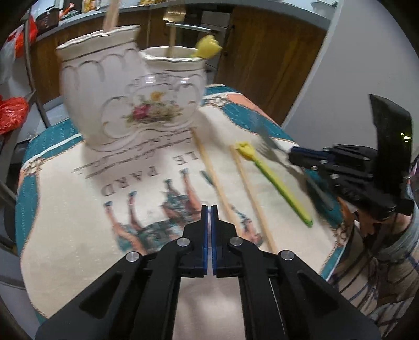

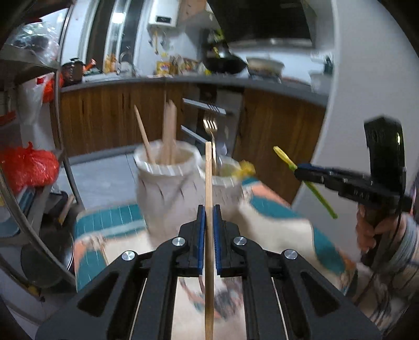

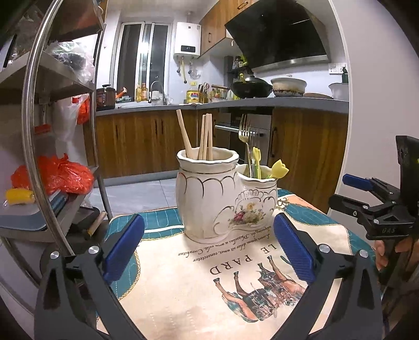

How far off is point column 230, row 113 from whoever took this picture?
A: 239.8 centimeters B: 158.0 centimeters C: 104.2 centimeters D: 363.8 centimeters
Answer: C
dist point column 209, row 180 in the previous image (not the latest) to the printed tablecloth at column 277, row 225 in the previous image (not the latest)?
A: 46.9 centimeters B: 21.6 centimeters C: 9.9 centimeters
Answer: B
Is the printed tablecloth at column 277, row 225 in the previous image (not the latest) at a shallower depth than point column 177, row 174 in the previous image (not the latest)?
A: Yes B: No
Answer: B
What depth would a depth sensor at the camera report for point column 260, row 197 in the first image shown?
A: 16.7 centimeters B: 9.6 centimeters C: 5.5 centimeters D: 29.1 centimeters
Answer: A
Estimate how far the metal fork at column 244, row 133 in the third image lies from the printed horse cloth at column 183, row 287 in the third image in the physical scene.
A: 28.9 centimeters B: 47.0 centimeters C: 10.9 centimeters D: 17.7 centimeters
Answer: A
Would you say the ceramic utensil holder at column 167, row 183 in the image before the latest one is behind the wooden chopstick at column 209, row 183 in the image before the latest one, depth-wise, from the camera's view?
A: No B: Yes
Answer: B
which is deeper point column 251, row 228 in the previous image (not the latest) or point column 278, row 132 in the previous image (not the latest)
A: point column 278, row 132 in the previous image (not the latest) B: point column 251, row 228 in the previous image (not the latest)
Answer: A
